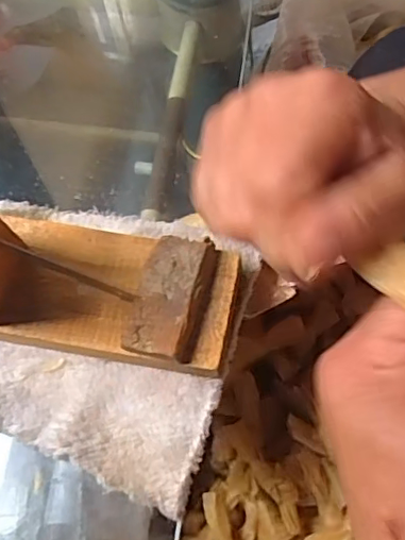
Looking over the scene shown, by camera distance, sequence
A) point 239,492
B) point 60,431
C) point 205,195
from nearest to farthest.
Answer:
point 205,195, point 60,431, point 239,492

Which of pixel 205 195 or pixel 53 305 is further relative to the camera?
pixel 53 305

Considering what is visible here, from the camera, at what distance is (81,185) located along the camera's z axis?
0.754 metres

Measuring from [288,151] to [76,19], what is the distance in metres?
0.714

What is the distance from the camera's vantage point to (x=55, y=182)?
2.451ft

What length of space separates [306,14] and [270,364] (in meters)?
0.417

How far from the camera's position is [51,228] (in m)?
0.303

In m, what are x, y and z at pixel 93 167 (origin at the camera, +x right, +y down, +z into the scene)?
(-0.135, -0.131, 0.750)

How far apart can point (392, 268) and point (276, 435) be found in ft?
0.797

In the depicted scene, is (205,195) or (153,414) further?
(153,414)

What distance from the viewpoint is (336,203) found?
0.187m

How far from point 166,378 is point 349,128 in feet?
0.507

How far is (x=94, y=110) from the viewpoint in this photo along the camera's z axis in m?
0.912

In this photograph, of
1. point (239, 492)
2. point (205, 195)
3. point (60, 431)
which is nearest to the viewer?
point (205, 195)

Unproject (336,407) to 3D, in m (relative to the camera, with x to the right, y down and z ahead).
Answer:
(0.043, 0.043, 0.192)

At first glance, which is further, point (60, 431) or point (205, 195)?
point (60, 431)

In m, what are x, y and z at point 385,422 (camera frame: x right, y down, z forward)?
(0.056, 0.046, 0.184)

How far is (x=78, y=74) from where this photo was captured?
0.870 meters

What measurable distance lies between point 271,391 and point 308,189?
254 mm

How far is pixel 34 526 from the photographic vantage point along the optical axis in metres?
0.333

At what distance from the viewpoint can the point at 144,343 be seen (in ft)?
0.878

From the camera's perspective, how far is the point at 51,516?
13.26 inches

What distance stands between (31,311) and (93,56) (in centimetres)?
64.9
